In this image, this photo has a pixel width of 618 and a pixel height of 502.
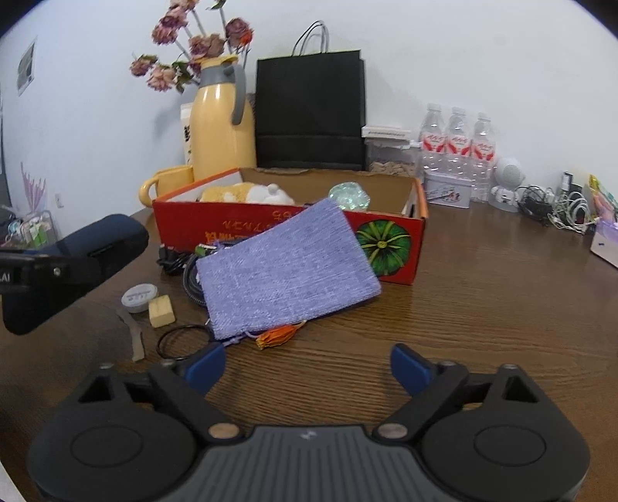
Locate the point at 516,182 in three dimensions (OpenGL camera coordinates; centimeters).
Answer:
(49.3, 22.9, -52.7)

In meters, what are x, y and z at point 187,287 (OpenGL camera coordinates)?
(-0.117, -0.008, -0.259)

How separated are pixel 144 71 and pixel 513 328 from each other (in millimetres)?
933

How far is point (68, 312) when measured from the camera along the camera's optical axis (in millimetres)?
238

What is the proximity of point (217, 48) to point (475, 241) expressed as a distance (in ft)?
2.110

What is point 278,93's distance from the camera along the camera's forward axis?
0.559 meters

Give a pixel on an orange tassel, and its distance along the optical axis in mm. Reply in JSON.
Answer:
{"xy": [280, 335], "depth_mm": 207}

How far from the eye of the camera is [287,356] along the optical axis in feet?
0.656

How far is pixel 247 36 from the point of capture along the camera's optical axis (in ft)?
1.316

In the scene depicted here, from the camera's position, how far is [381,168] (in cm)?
56.4

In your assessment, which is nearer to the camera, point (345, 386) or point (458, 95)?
point (345, 386)

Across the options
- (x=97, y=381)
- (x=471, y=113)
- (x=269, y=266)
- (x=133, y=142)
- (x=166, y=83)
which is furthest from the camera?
(x=133, y=142)

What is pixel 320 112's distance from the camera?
21.83 inches

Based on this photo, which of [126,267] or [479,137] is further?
[479,137]

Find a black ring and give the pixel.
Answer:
[181,341]

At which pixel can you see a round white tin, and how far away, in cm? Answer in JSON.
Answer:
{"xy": [139, 296], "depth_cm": 24.6}

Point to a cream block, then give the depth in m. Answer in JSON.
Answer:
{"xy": [161, 311], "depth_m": 0.226}

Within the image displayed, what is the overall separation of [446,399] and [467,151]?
668mm

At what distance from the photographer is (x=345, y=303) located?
0.233m

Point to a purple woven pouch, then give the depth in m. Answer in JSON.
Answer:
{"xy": [286, 270], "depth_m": 0.236}

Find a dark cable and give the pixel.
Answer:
(174, 262)

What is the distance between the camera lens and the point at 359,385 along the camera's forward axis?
0.575ft

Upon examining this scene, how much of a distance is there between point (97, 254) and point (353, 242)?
207 mm
